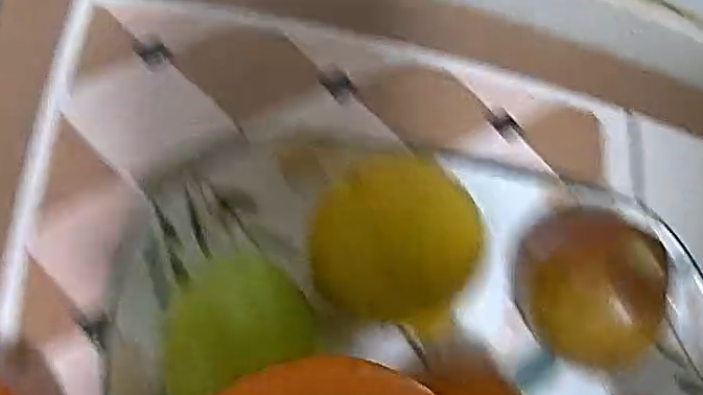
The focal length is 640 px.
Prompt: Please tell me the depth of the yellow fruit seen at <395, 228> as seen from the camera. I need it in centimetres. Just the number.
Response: 20.1

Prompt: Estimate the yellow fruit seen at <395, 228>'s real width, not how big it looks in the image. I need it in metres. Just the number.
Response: 0.055

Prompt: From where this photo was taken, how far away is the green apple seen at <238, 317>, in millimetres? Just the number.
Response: 190

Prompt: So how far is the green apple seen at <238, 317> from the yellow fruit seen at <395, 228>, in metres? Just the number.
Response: 0.056

